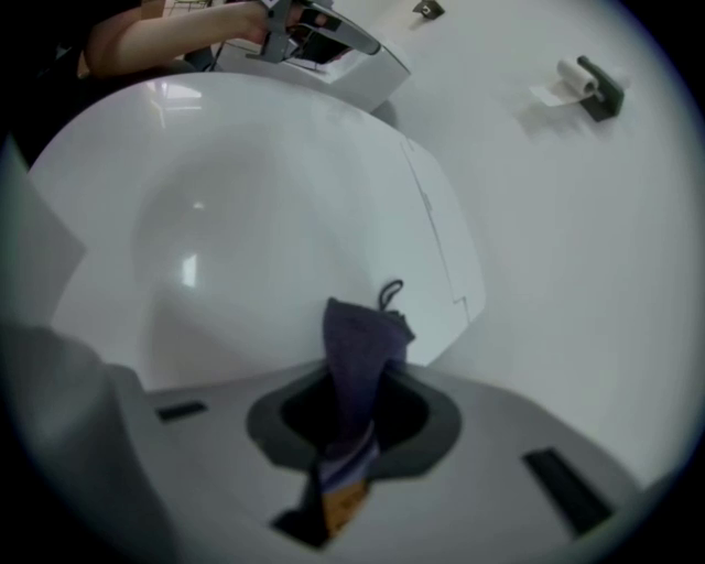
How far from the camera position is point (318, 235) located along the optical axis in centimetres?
12.5

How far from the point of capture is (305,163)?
129 mm

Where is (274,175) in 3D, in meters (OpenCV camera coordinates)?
(-0.063, -0.083, 0.111)

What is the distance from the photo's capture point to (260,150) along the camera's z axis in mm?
106

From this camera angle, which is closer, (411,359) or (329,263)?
(329,263)

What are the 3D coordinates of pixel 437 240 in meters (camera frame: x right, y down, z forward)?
(0.125, -0.061, 0.231)

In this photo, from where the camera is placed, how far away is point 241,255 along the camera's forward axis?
0.303 feet

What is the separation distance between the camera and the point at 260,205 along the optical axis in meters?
0.10

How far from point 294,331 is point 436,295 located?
175 millimetres

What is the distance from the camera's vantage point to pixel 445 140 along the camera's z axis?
1.467ft

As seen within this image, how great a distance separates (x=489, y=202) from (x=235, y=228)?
57.6 centimetres

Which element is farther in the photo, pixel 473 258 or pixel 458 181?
pixel 458 181

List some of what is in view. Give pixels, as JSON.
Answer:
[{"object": "cloth", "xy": [358, 354]}]

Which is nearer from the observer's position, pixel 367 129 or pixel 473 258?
pixel 367 129

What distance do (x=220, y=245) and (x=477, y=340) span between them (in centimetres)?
59.6

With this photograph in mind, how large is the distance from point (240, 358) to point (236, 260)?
59mm

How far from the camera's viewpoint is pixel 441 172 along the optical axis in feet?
1.10

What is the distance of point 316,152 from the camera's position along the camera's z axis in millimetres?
138
